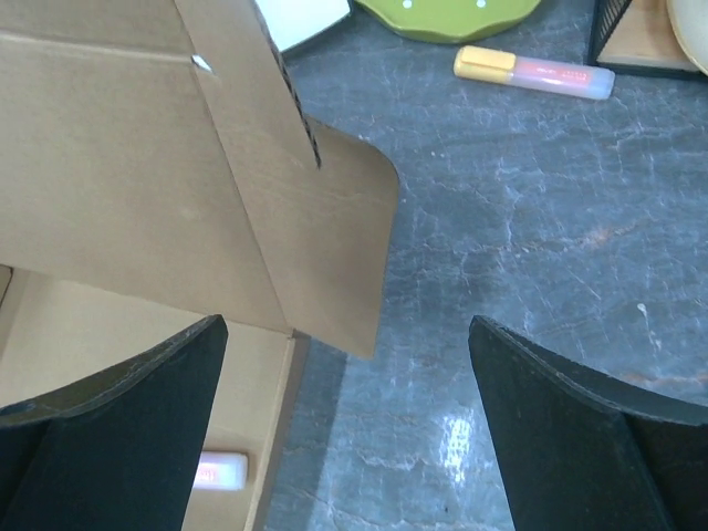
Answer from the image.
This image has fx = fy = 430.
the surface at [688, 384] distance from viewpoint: 0.279 m.
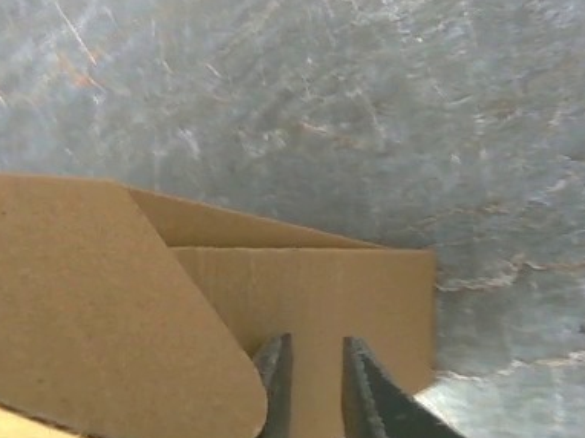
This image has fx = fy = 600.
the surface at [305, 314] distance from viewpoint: 0.167 m.
